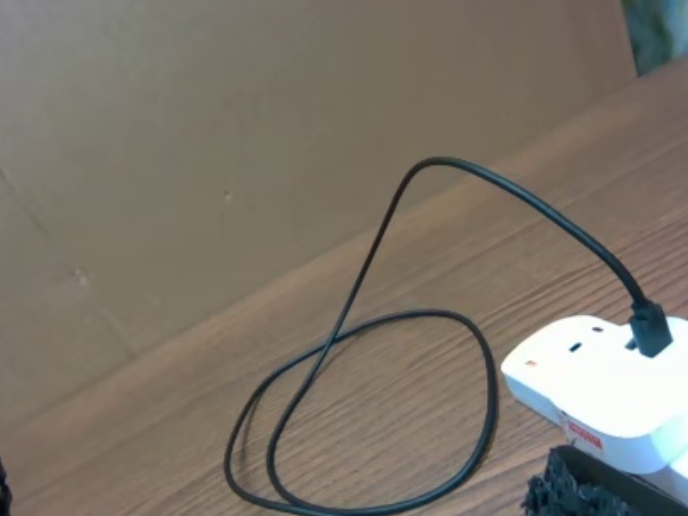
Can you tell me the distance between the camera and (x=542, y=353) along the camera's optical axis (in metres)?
0.320

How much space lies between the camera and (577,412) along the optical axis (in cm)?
25.0

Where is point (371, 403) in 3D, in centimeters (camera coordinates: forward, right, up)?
(38.3, 1.8, -10.1)

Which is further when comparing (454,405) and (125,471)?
(125,471)

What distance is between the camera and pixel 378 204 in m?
0.638

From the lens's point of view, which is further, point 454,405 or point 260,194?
point 260,194

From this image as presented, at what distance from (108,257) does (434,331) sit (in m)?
0.372

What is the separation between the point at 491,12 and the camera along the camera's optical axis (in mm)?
601

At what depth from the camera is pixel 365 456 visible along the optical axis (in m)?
0.344

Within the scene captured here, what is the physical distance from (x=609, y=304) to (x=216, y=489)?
0.952ft

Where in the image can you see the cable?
[425, 166]

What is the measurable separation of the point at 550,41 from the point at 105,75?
474 millimetres

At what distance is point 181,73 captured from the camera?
0.546 meters

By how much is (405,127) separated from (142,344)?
39.3cm

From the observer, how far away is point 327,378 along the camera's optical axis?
1.404 ft

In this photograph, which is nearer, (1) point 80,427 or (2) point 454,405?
(2) point 454,405

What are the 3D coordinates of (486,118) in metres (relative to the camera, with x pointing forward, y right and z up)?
(0.637, 0.156, 0.155)

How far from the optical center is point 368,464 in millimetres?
337
